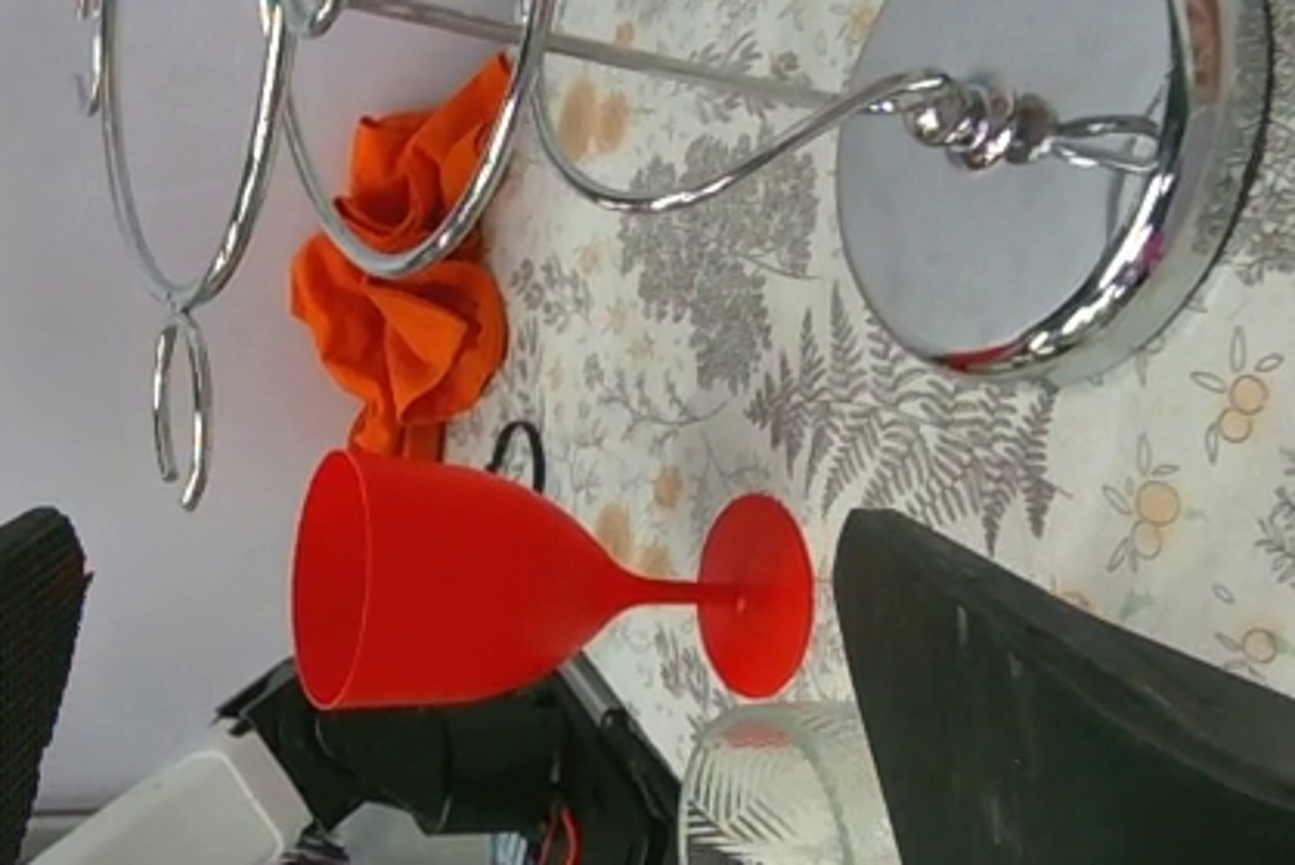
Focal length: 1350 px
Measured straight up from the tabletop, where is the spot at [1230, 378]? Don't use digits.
zero millimetres
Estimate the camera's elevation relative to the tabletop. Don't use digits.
two hundred eighty-seven millimetres
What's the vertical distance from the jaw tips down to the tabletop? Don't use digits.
two hundred thirty-two millimetres
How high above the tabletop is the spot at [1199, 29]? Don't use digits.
sixteen millimetres
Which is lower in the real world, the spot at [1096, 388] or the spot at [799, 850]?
the spot at [1096, 388]
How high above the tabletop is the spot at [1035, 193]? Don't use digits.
twenty-three millimetres
